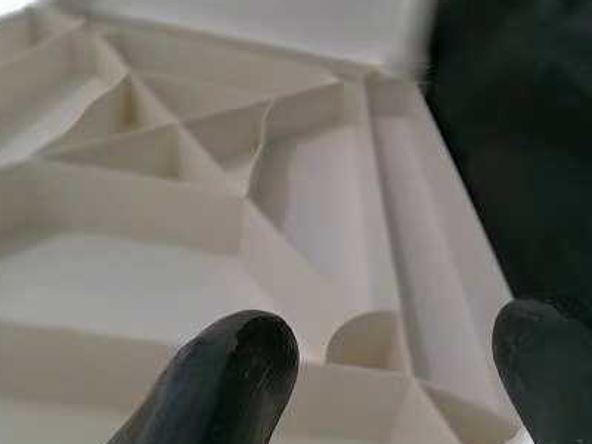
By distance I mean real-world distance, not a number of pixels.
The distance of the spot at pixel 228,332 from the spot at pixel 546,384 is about 4.4 centimetres.
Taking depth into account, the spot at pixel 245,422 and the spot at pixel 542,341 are 4.5 centimetres apart.
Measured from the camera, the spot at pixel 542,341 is 8.4 centimetres away.
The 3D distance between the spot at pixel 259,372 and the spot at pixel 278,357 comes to 0.8 centimetres.
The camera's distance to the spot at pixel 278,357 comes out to 8.5 centimetres.
